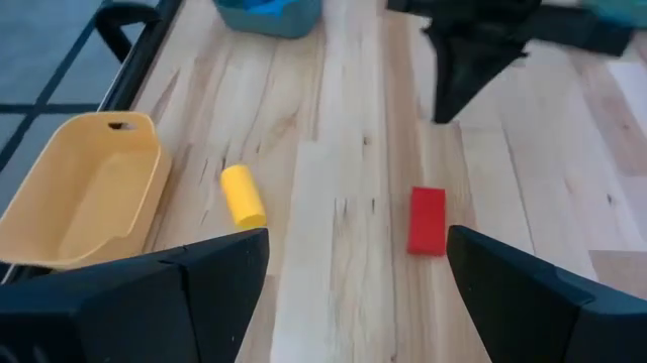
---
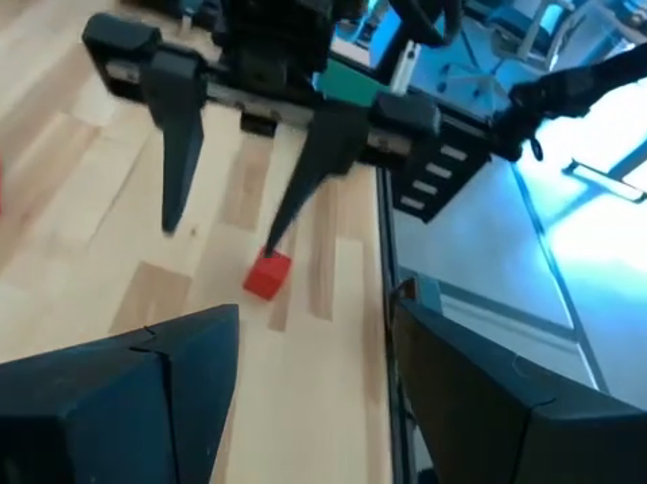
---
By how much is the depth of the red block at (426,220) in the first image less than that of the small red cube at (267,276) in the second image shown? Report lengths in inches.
3.3
